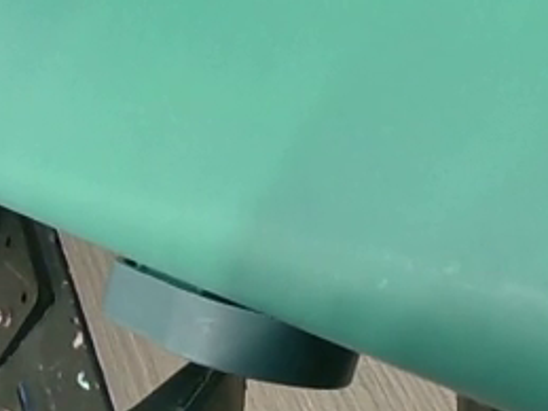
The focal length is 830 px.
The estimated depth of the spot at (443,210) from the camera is 6.7 centimeters.
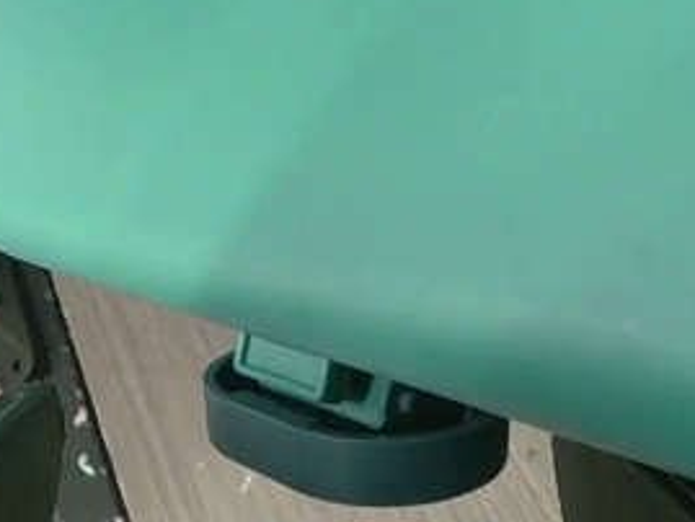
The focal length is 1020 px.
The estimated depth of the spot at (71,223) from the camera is 14.1 centimeters.
